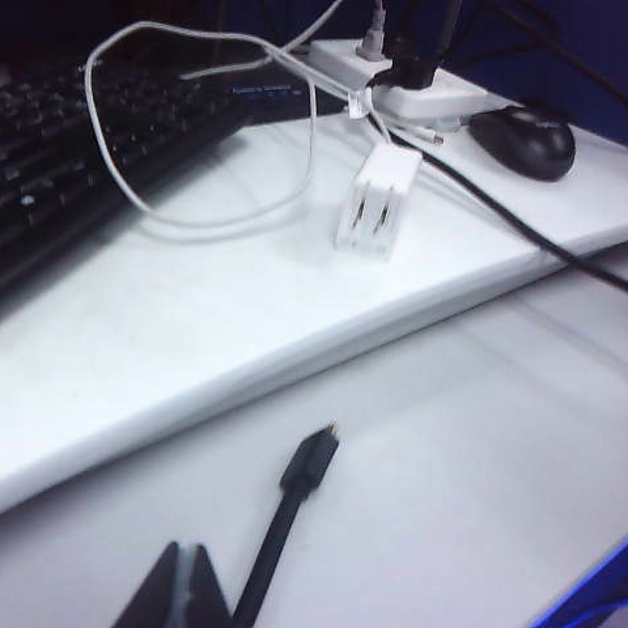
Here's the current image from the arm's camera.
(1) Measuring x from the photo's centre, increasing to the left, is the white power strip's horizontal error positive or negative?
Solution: negative
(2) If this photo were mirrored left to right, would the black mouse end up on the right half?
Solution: no
